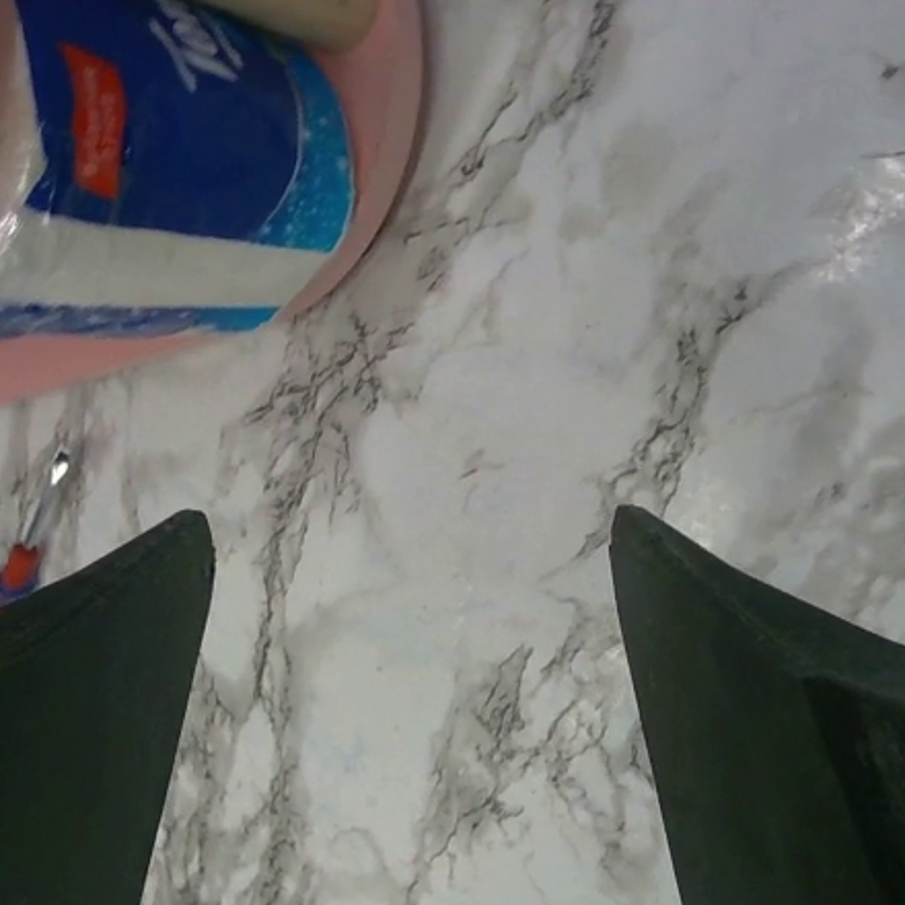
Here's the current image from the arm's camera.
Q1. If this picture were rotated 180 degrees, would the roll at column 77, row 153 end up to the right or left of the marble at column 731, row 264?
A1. Right.

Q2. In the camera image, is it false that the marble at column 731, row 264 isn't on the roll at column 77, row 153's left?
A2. No.

